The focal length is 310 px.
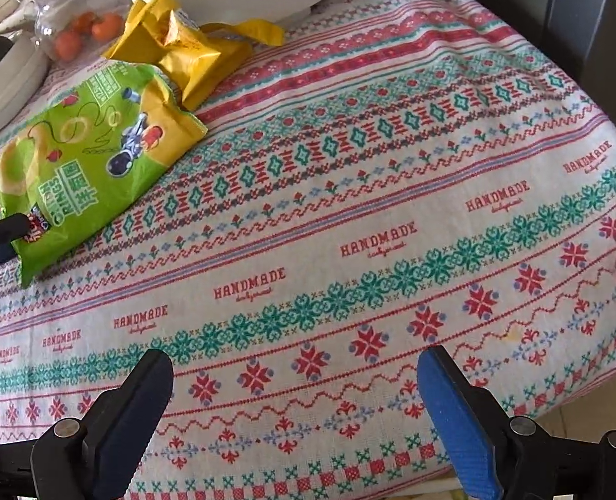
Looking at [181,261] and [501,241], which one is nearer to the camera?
[501,241]

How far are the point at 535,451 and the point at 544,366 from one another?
3.32 inches

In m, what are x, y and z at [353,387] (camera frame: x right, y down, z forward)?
(0.021, 0.062, 0.151)

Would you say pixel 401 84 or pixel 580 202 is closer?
pixel 580 202

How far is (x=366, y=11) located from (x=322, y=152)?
0.164 meters

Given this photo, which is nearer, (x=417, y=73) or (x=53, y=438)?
(x=53, y=438)

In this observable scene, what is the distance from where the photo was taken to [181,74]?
240 mm

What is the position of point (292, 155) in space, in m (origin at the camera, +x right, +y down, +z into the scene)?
(-0.009, -0.057, 0.210)

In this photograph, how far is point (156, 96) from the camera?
23.7cm

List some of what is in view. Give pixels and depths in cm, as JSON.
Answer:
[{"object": "green chip bag", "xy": [88, 162], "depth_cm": 22.6}, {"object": "patterned tablecloth", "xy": [396, 212], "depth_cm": 18.1}]

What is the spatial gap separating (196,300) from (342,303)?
79 mm

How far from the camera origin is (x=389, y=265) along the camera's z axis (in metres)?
0.171

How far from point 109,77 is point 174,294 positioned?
20.5 centimetres

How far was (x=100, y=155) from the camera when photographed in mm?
229

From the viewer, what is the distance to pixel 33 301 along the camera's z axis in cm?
21.3

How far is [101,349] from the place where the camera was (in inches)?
7.36

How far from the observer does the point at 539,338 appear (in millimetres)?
132

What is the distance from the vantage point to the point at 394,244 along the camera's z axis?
0.175 metres
